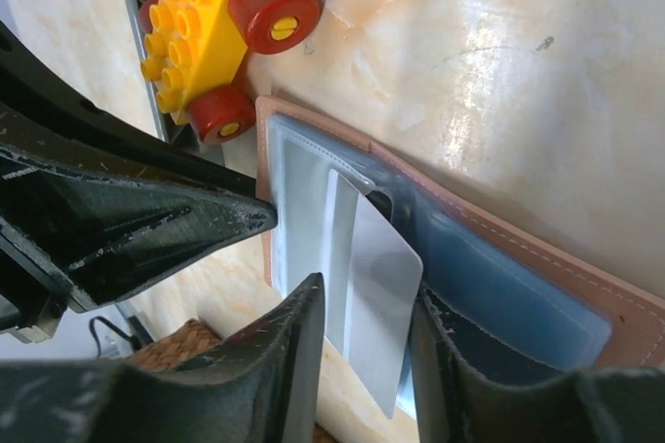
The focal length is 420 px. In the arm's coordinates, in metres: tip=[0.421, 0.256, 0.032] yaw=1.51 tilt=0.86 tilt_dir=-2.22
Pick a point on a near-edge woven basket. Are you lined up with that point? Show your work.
Near-edge woven basket: at (193, 339)
Spot straight below the gripper: (366, 279)
Error right in the picture ≈ -0.202 m
Error up in the picture ≈ -0.152 m
Picture right, in the arm's axes = (cos(yaw), sin(yaw)) = (cos(1.51), sin(1.51)) = (0.061, 0.998)
Picture up, in the arm's axes = (-sin(yaw), cos(yaw)) = (-0.998, 0.061)
Move = error right * picture right + error up * picture up = -0.202 * (0.061, 0.998) + (-0.152) * (-0.998, 0.061) = (0.139, -0.211) m
New position = tip + move = (0.421, 0.256) + (0.139, -0.211) = (0.560, 0.045) m
Length of the move = sqrt(0.139^2 + (-0.211)^2) = 0.253 m
Lined up (within 0.02 m)? 0.253 >= 0.02, so no
